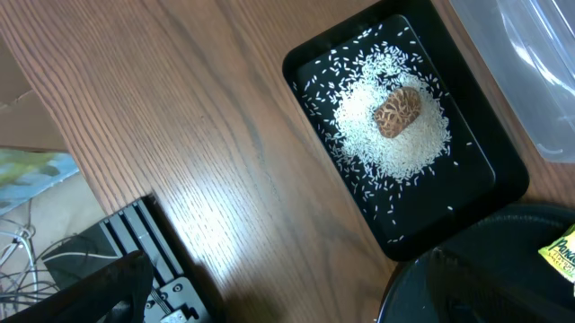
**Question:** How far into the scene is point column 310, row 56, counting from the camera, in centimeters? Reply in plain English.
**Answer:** Relative to the camera, point column 310, row 56 sits at a depth of 35.6 cm.

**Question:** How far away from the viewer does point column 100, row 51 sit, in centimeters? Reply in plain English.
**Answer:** The range from the camera to point column 100, row 51 is 36.9 cm.

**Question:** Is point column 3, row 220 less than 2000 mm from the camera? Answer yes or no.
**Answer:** Yes.

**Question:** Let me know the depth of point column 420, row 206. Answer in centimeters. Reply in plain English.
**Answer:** The camera is separated from point column 420, row 206 by 36.2 cm.

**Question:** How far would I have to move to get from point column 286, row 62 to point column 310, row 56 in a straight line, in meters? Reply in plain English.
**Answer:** The distance of point column 286, row 62 from point column 310, row 56 is about 0.032 m.

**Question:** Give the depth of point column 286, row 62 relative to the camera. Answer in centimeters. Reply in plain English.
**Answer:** From where the picture was taken, point column 286, row 62 is about 34.8 cm away.

